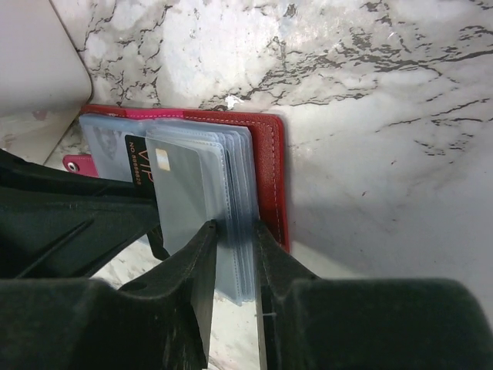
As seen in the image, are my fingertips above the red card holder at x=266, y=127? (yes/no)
No

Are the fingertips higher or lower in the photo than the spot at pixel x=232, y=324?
Higher

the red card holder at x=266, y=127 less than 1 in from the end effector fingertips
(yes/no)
No

